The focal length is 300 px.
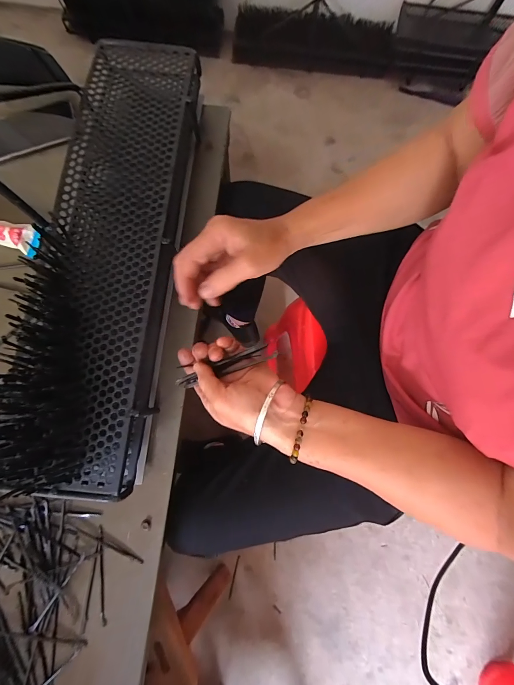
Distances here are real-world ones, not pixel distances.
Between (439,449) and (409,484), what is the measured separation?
0.146 feet

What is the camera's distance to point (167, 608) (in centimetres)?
61.5

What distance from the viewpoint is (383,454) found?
26.6cm

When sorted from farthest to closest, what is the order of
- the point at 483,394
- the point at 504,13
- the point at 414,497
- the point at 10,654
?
the point at 504,13, the point at 10,654, the point at 414,497, the point at 483,394

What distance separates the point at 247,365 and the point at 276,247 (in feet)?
0.400

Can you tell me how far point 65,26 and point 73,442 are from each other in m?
1.775

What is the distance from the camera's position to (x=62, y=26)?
1.267 m

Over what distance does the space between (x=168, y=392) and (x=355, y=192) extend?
33.7 centimetres

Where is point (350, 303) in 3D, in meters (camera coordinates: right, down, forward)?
(0.140, -0.059, 0.451)

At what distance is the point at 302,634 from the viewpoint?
829 millimetres

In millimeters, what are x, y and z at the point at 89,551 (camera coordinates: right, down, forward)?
(-213, 265, 382)

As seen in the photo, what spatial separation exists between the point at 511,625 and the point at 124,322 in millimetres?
1287

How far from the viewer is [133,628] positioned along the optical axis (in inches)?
14.53

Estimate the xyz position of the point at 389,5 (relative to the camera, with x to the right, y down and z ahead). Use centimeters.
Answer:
(50.1, -127.6, 113.9)

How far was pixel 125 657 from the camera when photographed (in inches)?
14.33

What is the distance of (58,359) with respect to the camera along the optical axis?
33.6cm

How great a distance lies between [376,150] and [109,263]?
120.3 cm

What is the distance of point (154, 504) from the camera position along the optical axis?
15.63 inches

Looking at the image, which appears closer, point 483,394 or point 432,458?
point 483,394

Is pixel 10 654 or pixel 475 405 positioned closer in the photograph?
pixel 475 405

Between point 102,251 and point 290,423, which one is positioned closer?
point 290,423

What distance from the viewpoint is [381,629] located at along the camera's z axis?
836 millimetres

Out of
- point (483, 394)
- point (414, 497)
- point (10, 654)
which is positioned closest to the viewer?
point (483, 394)
